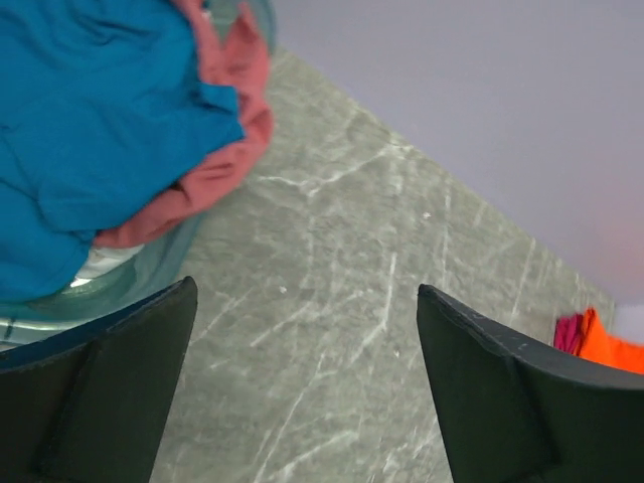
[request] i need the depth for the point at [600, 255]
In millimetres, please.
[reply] 714 mm
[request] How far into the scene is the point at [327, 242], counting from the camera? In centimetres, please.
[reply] 46.0 cm
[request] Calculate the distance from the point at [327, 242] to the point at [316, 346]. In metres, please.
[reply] 0.119 m
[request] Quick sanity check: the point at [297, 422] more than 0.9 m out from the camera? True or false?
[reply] false
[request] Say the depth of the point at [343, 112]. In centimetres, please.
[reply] 50.8 cm
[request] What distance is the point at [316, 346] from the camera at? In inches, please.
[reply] 16.9 in
